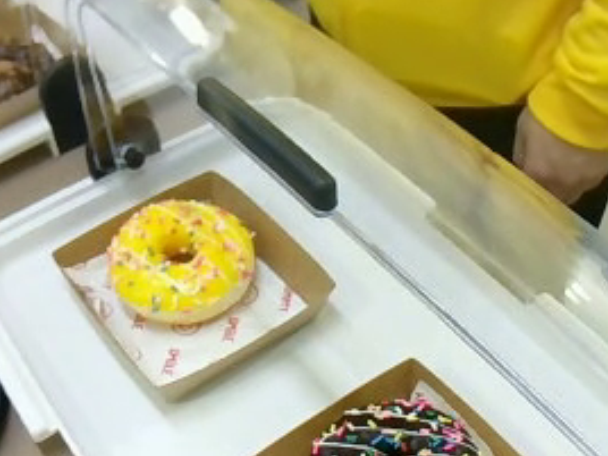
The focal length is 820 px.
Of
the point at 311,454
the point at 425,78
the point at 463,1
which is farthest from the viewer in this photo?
the point at 425,78

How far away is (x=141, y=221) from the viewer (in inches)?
20.77

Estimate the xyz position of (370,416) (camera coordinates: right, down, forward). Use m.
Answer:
(0.035, 0.097, 0.416)

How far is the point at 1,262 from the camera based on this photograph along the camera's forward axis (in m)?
0.546

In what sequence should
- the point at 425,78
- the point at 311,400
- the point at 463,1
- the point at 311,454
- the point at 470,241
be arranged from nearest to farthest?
the point at 470,241 → the point at 311,454 → the point at 311,400 → the point at 463,1 → the point at 425,78

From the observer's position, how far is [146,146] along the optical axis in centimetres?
58.0

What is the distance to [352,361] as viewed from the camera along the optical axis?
0.486 meters

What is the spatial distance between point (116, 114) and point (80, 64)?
0.046 metres

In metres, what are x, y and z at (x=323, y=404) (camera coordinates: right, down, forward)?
(0.011, 0.101, 0.465)

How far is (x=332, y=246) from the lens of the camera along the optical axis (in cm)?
55.4

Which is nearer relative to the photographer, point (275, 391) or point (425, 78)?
point (275, 391)

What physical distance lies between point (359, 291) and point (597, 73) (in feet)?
0.785

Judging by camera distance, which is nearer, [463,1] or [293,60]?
[293,60]

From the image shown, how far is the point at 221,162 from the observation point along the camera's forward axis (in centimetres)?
61.3

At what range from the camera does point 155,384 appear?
470 millimetres

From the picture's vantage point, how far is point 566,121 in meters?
0.616

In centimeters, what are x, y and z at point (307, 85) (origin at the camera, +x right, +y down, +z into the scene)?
(0.2, -7.3, 41.6)

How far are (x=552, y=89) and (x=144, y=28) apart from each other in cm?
33.1

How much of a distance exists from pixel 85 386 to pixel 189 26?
8.72 inches

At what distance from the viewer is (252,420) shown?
459 millimetres

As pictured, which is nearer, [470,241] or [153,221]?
[470,241]

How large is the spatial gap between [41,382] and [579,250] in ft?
1.065

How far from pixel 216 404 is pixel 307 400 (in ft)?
0.174
